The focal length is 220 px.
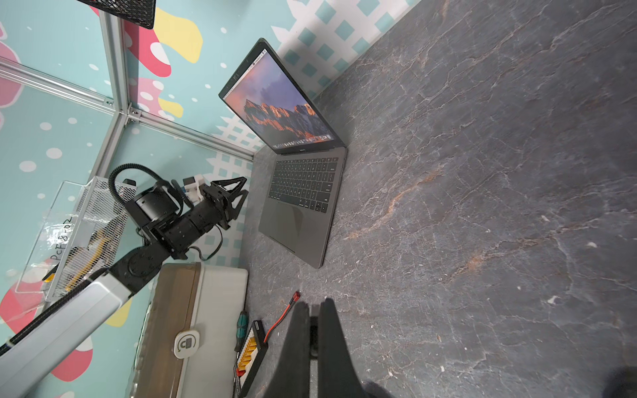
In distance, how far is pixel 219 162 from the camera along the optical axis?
86.5cm

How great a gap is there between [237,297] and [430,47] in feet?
2.17

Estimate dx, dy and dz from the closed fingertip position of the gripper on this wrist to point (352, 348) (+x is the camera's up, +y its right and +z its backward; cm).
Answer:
(-15.1, 5.4, -21.5)

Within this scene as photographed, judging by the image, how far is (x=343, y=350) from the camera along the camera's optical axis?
0.230 feet

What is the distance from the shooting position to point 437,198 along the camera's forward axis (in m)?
0.26

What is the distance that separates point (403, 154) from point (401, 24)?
0.23 m

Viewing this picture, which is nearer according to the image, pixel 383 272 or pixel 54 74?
pixel 383 272

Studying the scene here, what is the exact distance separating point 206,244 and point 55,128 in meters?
0.50

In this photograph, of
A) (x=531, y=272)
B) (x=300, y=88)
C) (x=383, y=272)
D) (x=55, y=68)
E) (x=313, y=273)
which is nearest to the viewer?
(x=531, y=272)

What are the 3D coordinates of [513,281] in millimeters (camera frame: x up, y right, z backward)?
(-73, 176, -195)

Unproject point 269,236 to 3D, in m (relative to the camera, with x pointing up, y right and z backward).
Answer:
(-0.106, -0.115, -0.588)

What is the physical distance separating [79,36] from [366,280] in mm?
776

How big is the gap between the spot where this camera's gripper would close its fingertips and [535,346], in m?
0.20

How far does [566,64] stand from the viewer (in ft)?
0.66

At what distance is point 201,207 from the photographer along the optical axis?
47.8 cm

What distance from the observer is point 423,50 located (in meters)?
0.33

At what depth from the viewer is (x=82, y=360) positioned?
1.798 feet

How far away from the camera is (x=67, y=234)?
52.9 cm

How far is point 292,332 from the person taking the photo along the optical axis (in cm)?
7.6

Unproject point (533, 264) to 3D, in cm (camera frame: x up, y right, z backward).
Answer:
(-5.6, 18.6, -18.8)

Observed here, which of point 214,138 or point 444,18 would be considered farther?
point 214,138

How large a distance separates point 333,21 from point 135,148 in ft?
2.26

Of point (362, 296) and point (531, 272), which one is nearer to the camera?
point (531, 272)

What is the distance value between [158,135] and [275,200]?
493 mm

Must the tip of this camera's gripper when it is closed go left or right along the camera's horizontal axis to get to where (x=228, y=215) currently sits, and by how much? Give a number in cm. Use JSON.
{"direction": "left", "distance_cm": 19.4}

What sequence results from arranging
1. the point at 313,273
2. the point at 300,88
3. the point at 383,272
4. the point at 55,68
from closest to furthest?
1. the point at 383,272
2. the point at 300,88
3. the point at 313,273
4. the point at 55,68

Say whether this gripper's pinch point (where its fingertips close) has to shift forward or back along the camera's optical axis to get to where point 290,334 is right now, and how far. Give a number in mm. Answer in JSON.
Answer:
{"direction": "back", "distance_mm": 20}
